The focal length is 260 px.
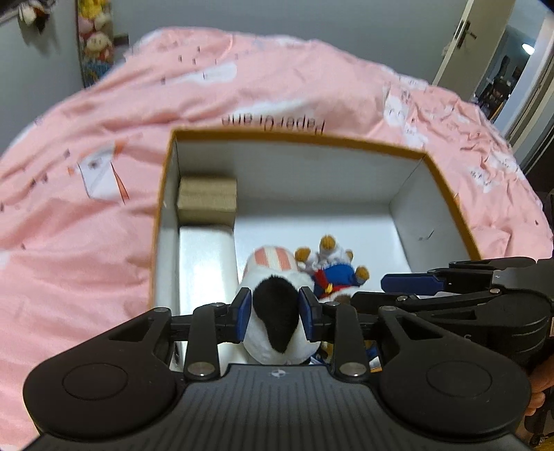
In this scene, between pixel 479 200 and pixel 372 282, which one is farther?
pixel 479 200

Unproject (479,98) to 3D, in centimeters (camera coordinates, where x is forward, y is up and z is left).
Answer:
(294.8, 228.4, -345.1)

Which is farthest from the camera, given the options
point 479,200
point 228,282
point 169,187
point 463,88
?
point 463,88

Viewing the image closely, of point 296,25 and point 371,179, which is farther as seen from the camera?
point 296,25

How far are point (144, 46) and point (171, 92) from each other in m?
0.451

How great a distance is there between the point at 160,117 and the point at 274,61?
27.7cm

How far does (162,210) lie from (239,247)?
4.89 inches

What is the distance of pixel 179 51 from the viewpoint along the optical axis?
1.585 feet

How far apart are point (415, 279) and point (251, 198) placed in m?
0.203

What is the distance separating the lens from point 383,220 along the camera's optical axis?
1.159 ft

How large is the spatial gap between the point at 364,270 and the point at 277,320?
0.119 m

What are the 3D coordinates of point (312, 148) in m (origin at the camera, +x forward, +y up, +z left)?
(0.259, 0.087, -0.036)

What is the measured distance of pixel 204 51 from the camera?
52.4 cm

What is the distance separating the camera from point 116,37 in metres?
1.185

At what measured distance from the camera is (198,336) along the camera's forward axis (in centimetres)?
7.7

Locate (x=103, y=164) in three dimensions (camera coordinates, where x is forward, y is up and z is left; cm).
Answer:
(25.2, 8.0, 21.0)

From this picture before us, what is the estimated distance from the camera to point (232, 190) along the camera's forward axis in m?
0.257

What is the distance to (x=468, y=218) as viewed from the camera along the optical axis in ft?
1.137

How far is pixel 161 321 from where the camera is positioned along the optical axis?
3.33 inches

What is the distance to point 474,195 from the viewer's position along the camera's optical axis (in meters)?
0.369

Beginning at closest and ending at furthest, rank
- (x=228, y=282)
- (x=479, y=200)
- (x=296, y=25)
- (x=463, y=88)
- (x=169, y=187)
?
1. (x=169, y=187)
2. (x=228, y=282)
3. (x=479, y=200)
4. (x=296, y=25)
5. (x=463, y=88)

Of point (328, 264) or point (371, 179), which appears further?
point (371, 179)

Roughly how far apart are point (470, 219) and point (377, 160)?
22.0 cm
